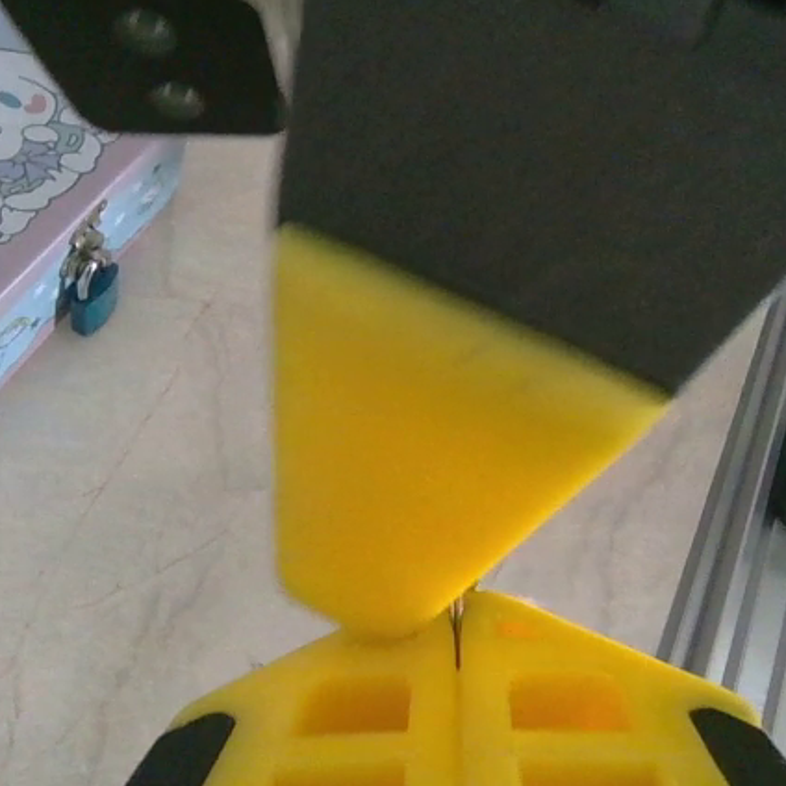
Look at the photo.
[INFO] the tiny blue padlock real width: 0.020m
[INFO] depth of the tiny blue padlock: 0.290m
